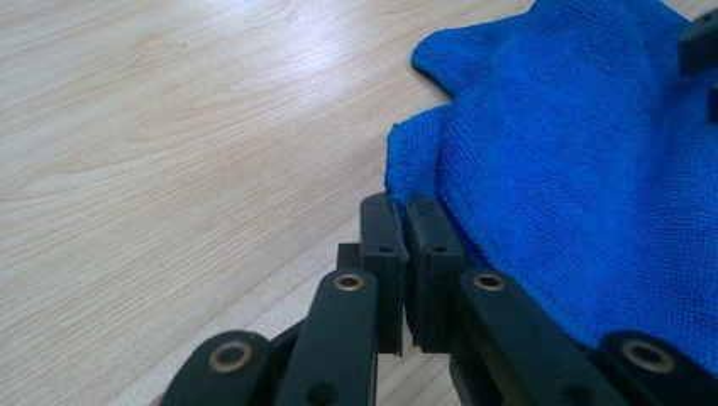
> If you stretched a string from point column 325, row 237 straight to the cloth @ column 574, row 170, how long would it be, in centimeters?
11.5
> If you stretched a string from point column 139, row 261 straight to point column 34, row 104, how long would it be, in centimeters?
11.7
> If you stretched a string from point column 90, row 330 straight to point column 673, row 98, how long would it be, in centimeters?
26.9
